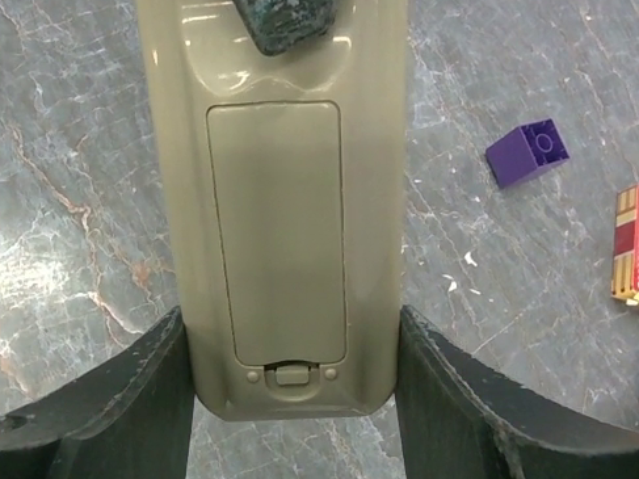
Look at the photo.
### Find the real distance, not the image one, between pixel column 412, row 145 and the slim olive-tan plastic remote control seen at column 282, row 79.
About 0.313 meters.

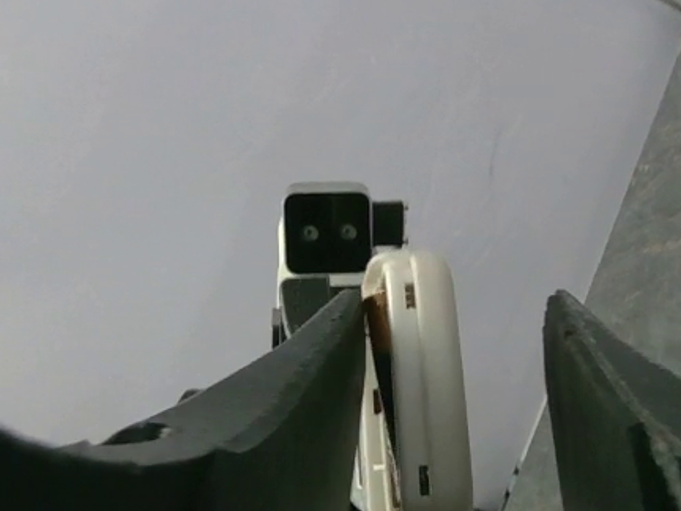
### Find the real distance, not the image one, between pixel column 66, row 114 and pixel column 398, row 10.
About 0.383 meters.

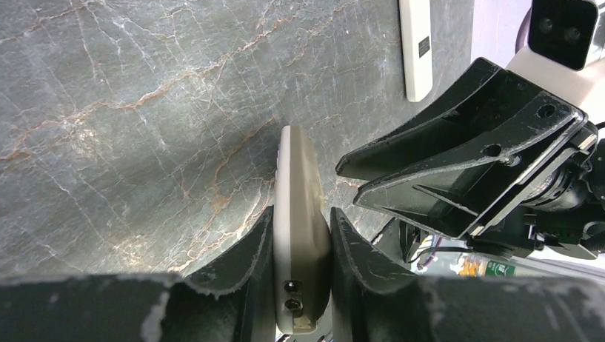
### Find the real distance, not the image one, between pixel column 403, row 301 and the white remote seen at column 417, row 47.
About 0.365 meters.

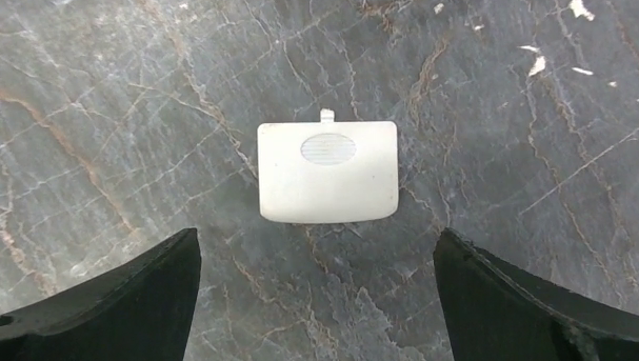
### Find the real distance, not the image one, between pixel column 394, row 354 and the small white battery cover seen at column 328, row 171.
About 0.078 meters.

